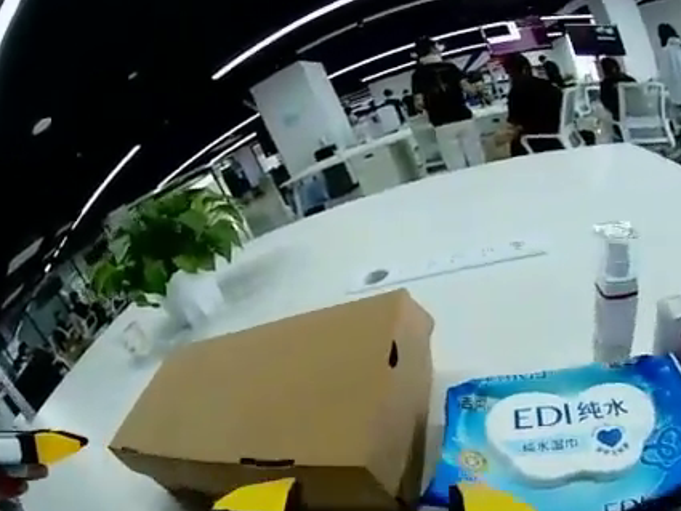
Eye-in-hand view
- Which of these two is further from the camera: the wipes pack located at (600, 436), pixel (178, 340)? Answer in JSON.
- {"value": "pixel (178, 340)"}
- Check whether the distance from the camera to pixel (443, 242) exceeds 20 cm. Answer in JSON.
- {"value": true}
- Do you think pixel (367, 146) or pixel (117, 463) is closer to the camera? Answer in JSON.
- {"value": "pixel (117, 463)"}
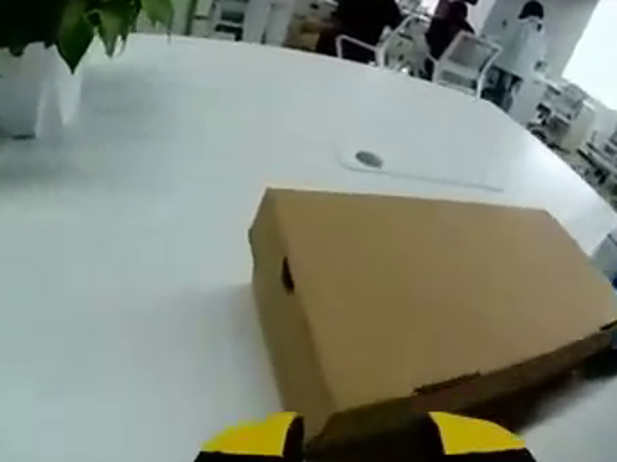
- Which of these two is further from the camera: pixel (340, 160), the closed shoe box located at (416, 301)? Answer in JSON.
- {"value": "pixel (340, 160)"}
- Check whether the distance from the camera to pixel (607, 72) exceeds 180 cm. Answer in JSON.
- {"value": true}
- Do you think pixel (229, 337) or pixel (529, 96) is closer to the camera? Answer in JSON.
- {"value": "pixel (229, 337)"}
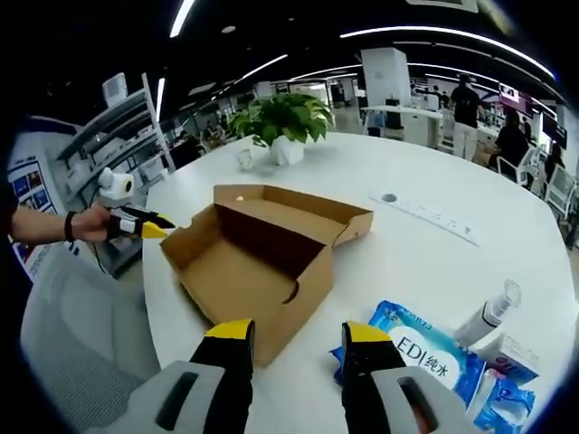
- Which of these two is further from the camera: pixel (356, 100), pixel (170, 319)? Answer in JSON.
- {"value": "pixel (356, 100)"}
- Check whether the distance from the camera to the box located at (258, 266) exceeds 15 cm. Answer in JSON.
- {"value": true}
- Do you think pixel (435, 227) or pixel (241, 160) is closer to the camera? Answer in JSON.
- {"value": "pixel (435, 227)"}
